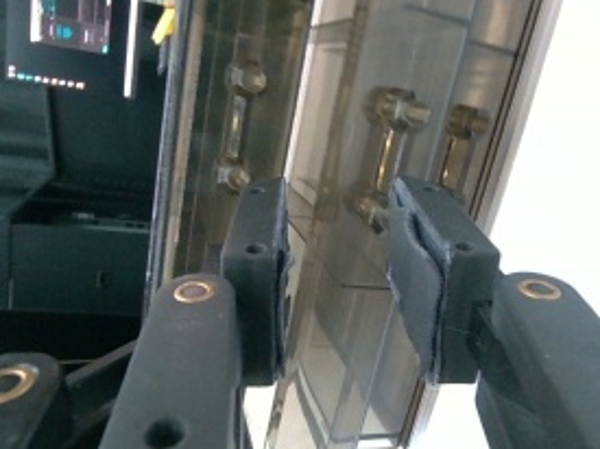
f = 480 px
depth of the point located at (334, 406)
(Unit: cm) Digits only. 15.4
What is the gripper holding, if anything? The gripper doesn't appear to be holding anything; its jaws are open.
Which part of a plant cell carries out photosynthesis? The chloroplast
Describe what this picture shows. A black two-fingered gripper is in front of a see-through, smoky-tinted plastic unit with shiny handles, with a lit screen in a dark area at the upper left.
